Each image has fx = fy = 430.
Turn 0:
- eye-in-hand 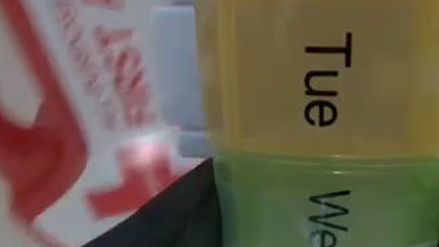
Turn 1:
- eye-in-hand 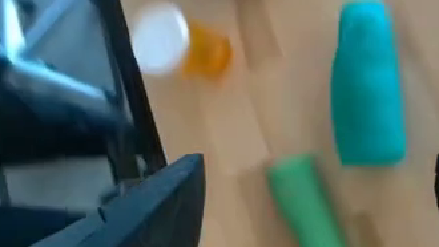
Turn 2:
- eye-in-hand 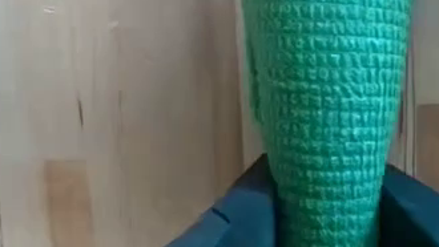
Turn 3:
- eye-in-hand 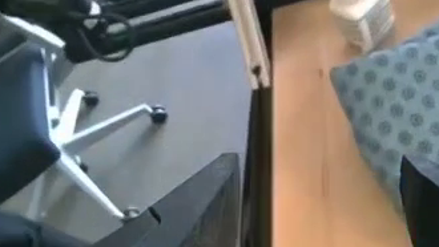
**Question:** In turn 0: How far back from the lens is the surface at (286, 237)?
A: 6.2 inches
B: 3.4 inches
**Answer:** B: 3.4 inches

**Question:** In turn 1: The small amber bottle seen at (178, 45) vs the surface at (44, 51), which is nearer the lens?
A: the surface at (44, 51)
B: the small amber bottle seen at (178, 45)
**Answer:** B: the small amber bottle seen at (178, 45)

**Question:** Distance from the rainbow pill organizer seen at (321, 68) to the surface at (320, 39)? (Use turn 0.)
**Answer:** 0.2 inches

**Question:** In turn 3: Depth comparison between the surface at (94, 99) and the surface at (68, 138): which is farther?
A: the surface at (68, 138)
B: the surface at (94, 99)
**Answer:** B: the surface at (94, 99)

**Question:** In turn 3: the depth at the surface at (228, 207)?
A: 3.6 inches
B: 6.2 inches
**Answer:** A: 3.6 inches

